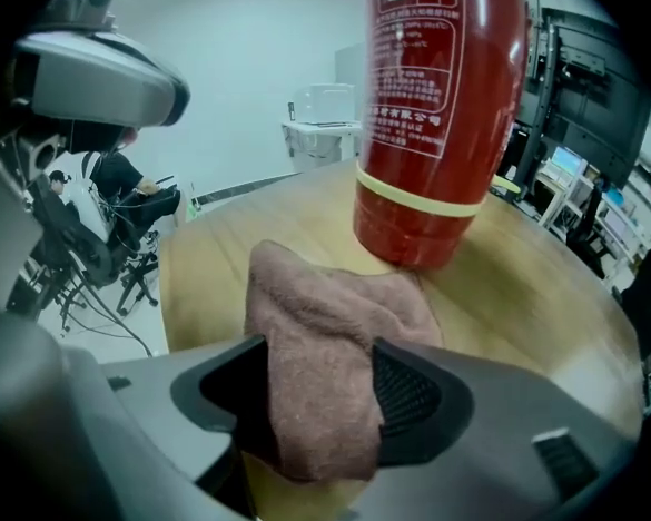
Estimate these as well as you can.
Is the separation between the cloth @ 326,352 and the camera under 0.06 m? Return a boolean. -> false
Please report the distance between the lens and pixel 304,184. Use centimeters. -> 29.4
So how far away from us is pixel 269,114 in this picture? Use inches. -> 54.1
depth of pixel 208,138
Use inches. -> 51.7
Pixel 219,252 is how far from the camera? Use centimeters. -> 18.2
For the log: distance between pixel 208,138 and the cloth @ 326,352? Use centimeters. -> 220.7
